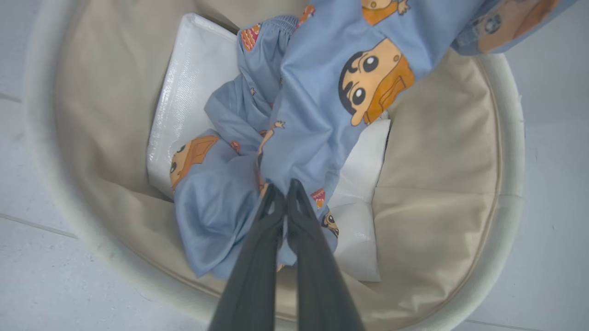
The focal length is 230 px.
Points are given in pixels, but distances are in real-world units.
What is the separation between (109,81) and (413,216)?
0.905 ft

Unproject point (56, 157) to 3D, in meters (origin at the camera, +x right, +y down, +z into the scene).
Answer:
(-0.137, -0.002, 0.124)

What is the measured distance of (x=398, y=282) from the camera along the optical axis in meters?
0.184

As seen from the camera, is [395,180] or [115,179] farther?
[395,180]

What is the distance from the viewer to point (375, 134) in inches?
10.06

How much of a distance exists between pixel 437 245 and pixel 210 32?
0.268 meters

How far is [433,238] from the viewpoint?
0.185m

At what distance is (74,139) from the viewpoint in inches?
5.51

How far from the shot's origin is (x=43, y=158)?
0.381 ft

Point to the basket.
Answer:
[436,174]

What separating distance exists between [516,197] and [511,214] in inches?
0.48

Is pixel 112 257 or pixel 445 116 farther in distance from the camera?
pixel 445 116

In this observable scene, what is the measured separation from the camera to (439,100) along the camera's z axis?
0.650 feet

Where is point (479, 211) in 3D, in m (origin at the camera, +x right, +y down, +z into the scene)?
(0.140, 0.039, 0.167)

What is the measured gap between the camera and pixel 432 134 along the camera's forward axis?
0.684 ft

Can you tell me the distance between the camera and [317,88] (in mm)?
130

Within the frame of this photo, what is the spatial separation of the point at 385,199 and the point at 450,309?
0.106 m
